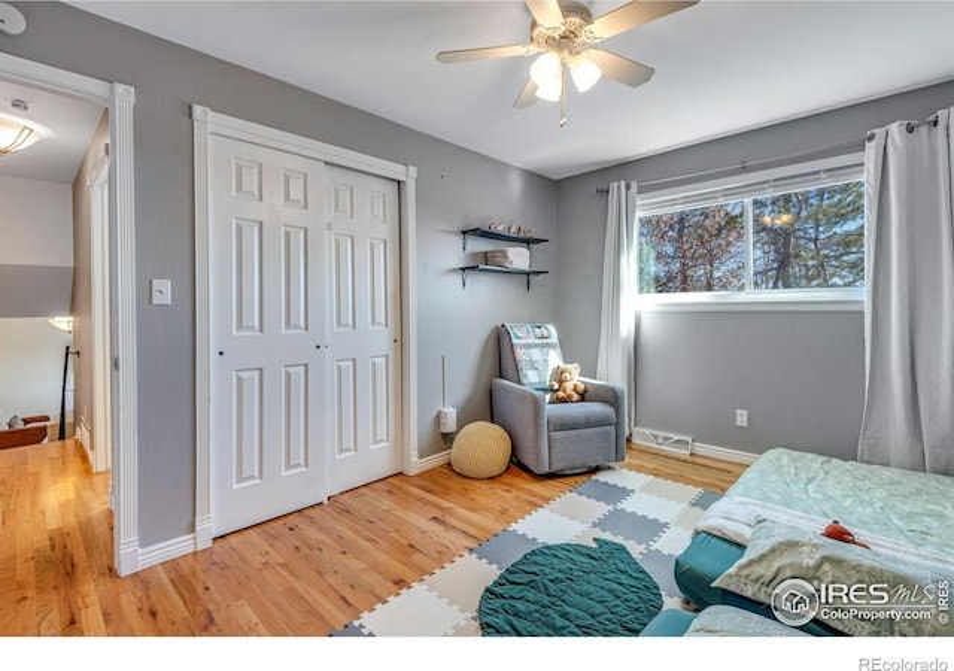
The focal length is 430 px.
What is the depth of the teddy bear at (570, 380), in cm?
331.2
